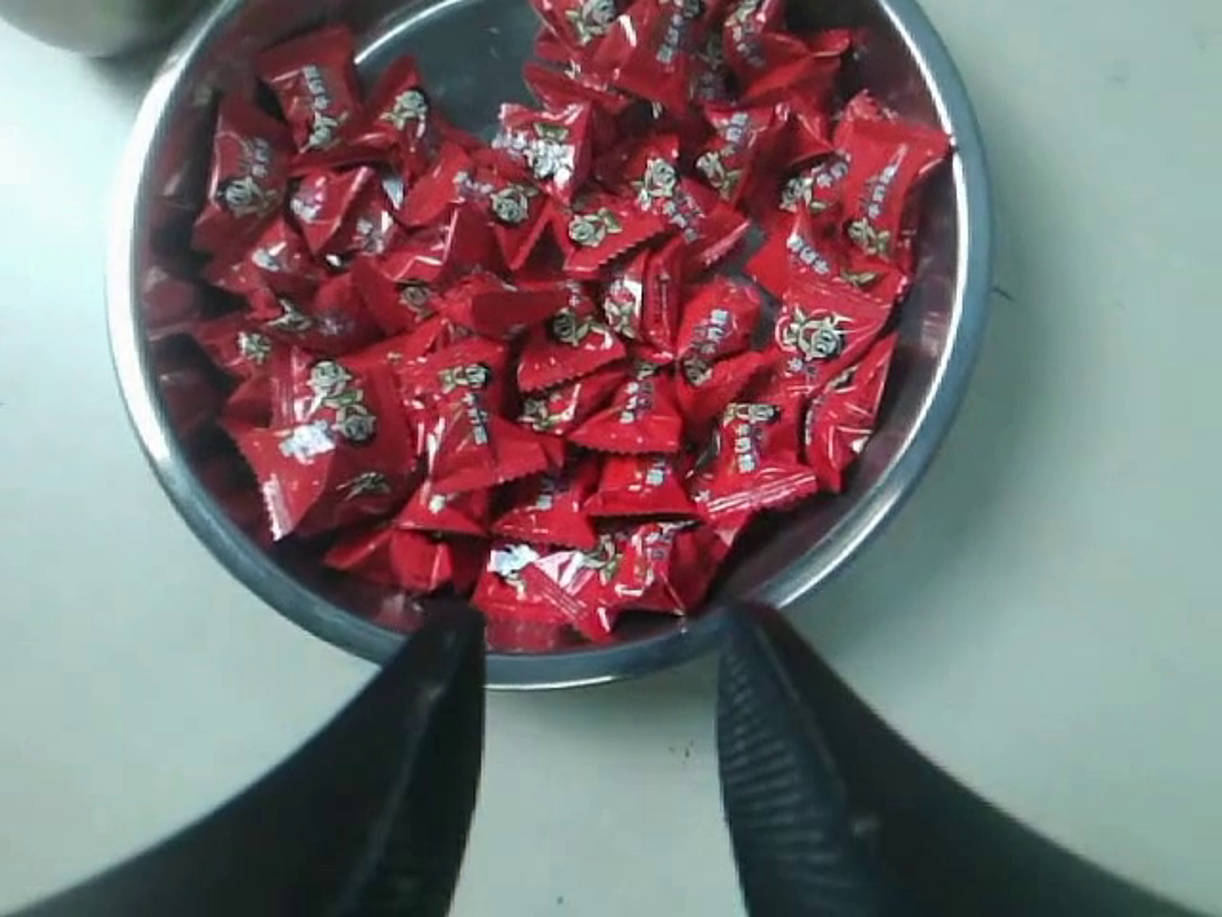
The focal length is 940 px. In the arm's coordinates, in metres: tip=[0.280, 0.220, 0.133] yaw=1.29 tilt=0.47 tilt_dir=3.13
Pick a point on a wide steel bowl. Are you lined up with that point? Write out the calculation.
Wide steel bowl: at (953, 287)
Going straight down, the gripper lands at: (659, 592)
Error right in the image ≈ 0.073 m
Error up in the image ≈ 0.077 m
Image right, in the arm's axes = (cos(yaw), sin(yaw)) = (cos(1.29), sin(1.29)) = (0.277, 0.961)
Image up, in the arm's axes = (-sin(yaw), cos(yaw)) = (-0.961, 0.277)
Move = error right · image right + error up · image up = 0.073 · (0.277, 0.961) + 0.077 · (-0.961, 0.277) = (-0.054, 0.091) m
Target = tip + move = (0.280, 0.220) + (-0.054, 0.091) = (0.226, 0.311) m
Length of the move = √((-0.054)² + 0.091²) = 0.106 m
Lined up (within 0.02 m)? 0.106 ≥ 0.02, so no
